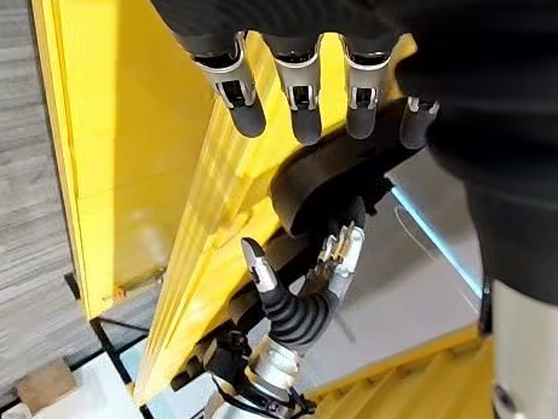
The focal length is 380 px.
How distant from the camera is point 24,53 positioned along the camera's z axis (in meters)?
0.795

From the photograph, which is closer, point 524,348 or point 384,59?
point 524,348

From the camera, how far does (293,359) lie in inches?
13.16

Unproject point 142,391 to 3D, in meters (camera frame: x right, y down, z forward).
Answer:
(-0.371, 0.504, 1.093)

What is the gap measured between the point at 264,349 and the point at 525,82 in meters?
0.329

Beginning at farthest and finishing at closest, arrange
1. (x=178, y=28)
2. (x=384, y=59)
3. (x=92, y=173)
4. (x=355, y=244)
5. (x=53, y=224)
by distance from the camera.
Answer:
(x=53, y=224)
(x=92, y=173)
(x=355, y=244)
(x=384, y=59)
(x=178, y=28)

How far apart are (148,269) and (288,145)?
4.108 ft

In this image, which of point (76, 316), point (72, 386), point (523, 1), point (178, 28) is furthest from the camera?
point (72, 386)

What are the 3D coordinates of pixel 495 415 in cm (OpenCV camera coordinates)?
(5.4, 5.2, 8.8)

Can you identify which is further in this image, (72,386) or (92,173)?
(72,386)

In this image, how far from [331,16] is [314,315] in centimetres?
27.9

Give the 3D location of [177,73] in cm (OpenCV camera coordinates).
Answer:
(-18.7, -25.7, 75.3)

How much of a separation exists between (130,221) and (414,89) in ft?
3.641

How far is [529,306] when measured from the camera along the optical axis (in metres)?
0.064

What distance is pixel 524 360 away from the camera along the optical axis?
2.80 inches

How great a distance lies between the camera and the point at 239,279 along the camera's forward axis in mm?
607

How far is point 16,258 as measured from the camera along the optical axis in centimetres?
128.5

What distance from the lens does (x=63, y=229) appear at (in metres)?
1.313

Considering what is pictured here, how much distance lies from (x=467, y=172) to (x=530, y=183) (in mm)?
10

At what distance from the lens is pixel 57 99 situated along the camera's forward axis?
0.657 metres

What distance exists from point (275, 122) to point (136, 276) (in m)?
1.296

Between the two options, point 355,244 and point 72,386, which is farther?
point 72,386

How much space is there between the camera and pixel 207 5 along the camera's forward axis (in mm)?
83
